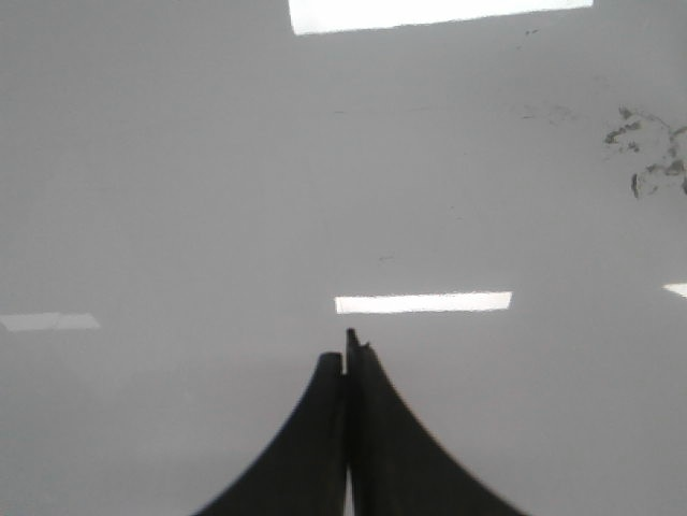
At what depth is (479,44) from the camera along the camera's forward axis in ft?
1.142

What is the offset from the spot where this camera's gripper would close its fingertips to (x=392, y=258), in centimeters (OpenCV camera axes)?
(3.0, -2.4, 21.5)

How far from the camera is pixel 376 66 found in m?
0.351

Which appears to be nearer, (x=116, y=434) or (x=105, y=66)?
(x=116, y=434)

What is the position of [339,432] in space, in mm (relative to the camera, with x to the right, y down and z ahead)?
(0, 30, 86)

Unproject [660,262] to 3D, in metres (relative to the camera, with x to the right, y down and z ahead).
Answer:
(0.192, 0.010, 0.319)

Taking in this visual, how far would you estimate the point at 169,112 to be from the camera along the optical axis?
1.170ft

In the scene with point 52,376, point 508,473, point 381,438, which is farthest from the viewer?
point 52,376

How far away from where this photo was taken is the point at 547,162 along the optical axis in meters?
0.334

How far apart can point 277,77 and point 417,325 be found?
18.6 centimetres

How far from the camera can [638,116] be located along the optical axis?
13.14 inches

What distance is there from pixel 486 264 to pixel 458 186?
52 millimetres

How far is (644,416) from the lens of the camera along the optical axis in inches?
12.04

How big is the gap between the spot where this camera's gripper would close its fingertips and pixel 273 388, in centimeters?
21.9

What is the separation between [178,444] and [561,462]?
22.6cm

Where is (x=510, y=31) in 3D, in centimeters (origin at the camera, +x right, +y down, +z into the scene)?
(11.1, -13.9, 34.8)

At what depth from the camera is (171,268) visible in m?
0.341

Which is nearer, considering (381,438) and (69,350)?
(381,438)

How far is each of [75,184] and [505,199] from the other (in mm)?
280

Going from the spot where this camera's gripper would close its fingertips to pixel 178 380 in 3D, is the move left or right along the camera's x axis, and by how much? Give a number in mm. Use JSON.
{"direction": "left", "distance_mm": 103}

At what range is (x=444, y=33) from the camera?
1.150 feet

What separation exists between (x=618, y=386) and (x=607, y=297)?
0.052 metres

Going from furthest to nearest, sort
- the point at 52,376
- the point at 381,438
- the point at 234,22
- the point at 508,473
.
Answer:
the point at 234,22 → the point at 52,376 → the point at 508,473 → the point at 381,438

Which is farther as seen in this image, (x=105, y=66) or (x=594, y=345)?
(x=105, y=66)

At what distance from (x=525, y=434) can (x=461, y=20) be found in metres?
0.262

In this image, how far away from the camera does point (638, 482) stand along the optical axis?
30.0 cm

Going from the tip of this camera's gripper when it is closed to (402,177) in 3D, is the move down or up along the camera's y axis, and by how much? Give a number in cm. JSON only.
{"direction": "up", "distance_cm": 7.5}
